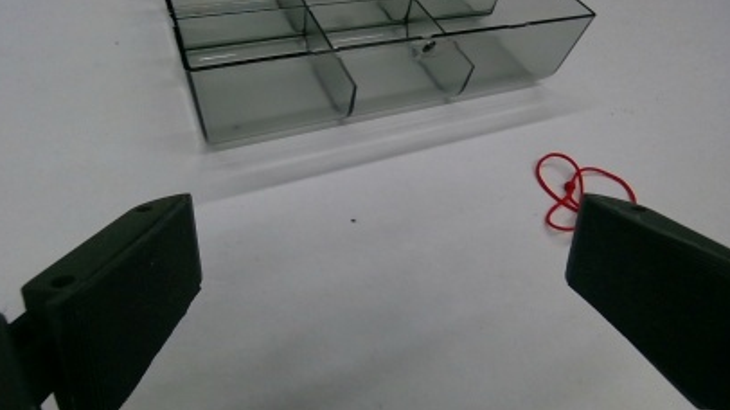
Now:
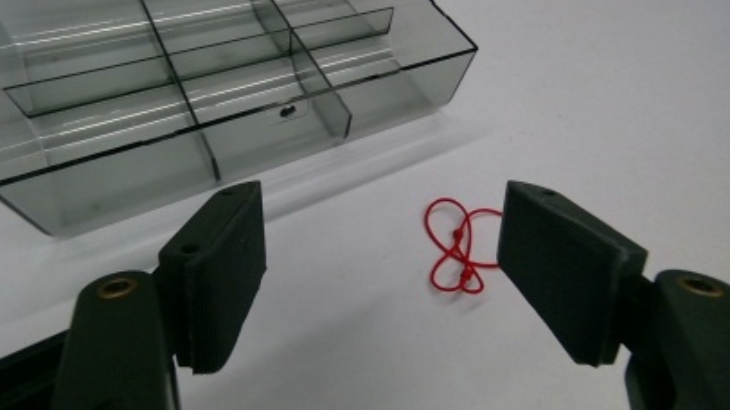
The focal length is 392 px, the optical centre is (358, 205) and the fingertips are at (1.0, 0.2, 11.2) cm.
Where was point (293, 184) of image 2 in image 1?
[411, 130]
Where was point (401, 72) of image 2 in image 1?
[527, 27]
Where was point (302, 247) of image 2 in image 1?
[422, 182]
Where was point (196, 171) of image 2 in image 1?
[320, 110]
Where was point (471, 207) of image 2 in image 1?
[582, 164]
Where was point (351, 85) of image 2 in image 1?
[482, 31]
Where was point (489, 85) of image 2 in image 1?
[586, 68]
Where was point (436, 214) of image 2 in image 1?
[546, 168]
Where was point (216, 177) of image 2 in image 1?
[348, 113]
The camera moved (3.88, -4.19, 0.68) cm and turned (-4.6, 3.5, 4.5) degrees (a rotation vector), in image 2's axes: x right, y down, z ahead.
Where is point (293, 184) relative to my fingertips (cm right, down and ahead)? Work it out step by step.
Match in image 1: (411, 130)
Lens distortion: small
Corrected for the turn = (411, 130) rotated by (4.6, -3.5, -4.5) degrees = (380, 94)
Parallax in y = 94 - 184 = -90 px
Pixels from centre = 94 - 205 = -111 px
Depth = (focal length * move down - pixels from centre * move ahead) / parallax = (392 * (-4.19) - (-111) * 0.68) / (-90) = (-1642.48 - (-75.48)) / (-90) = -1567 / (-90) = 17.4 cm
Right of the camera = (x - centre x) * depth / focal length = (293 - 358) * 17.4 / 392 = -2.9 cm
Down from the camera = (y - centre y) * depth / focal length = (184 - 205) * 17.4 / 392 = -0.9 cm
From the fingertips = (right, down, depth) - fingertips = (-2.9, -0.9, 17.4) - (1.0, 0.2, 11.2) = (-3.9, -1.1, 6.2) cm
Would closing now pinch that exact spot? no
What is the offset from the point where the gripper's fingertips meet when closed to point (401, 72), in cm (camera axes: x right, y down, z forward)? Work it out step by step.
Match in image 1: (527, 27)
Lens distortion: small
Corrected for the turn = (527, 27) rotated by (4.6, -3.5, -4.5) degrees = (490, -20)
Parallax in y = -20 - 72 = -92 px
Pixels from centre = -20 - 205 = -225 px
Depth = (focal length * move down - pixels from centre * move ahead) / parallax = (392 * (-4.19) - (-225) * 0.68) / (-92) = (-1642.48 - (-153)) / (-92) = -1489.48 / (-92) = 16.2 cm
Right of the camera = (x - centre x) * depth / focal length = (401 - 358) * 16.2 / 392 = 1.8 cm
Down from the camera = (y - centre y) * depth / focal length = (72 - 205) * 16.2 / 392 = -5.5 cm
From the fingertips = (right, down, depth) - fingertips = (1.8, -5.5, 16.2) - (1.0, 0.2, 11.2) = (0.8, -5.7, 5.0) cm
Would closing now pinch that exact spot? no
